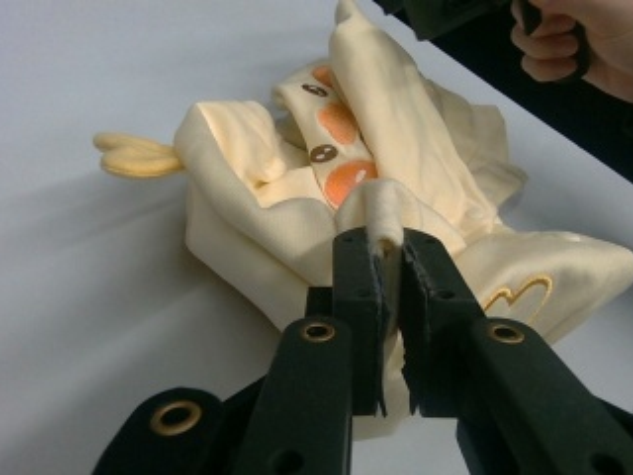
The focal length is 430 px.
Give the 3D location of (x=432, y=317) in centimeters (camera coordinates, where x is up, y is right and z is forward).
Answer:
(-1.5, 2.1, 7.7)

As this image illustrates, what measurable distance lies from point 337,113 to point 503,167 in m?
0.14

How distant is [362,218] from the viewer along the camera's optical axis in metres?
0.15

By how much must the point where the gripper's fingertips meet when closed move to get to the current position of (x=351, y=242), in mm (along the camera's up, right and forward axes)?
(5, -9, 0)

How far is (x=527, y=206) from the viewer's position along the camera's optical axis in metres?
0.34

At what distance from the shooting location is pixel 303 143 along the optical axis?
0.767 feet

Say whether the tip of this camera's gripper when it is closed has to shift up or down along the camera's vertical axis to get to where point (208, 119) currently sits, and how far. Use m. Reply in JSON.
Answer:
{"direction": "up", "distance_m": 0.057}

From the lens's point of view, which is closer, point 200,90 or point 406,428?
point 406,428

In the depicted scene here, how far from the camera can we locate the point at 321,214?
0.15 meters

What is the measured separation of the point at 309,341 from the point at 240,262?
0.10 meters

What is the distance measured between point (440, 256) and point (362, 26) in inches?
7.51

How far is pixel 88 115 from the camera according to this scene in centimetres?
23.4

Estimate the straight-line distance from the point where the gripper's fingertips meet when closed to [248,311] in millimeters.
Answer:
96

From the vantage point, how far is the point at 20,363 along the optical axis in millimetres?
147

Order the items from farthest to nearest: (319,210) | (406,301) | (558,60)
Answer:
(558,60) > (319,210) > (406,301)

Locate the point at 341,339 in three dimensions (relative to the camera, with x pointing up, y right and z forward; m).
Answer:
(-0.017, 0.004, 0.071)

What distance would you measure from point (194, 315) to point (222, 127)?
0.08 m

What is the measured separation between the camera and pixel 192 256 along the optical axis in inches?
7.85

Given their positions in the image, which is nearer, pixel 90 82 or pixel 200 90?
pixel 90 82

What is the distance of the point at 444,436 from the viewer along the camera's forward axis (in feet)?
0.59

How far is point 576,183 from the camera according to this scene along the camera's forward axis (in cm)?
41.8

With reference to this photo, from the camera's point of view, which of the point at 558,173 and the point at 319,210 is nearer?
the point at 319,210

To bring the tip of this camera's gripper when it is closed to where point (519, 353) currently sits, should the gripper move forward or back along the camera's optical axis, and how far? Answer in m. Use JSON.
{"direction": "back", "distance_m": 0.046}

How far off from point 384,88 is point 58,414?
0.21 m

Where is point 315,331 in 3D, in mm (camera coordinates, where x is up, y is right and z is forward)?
(-16, 0, 75)

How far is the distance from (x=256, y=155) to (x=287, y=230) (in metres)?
0.07

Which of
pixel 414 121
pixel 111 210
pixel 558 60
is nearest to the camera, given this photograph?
pixel 111 210
